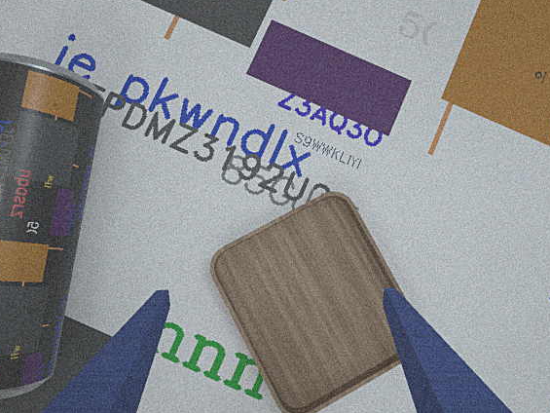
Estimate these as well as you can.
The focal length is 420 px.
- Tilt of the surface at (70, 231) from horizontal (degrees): 85°
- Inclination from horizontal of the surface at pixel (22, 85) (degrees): 17°
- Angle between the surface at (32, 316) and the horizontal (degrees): 59°
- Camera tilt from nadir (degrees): 6°
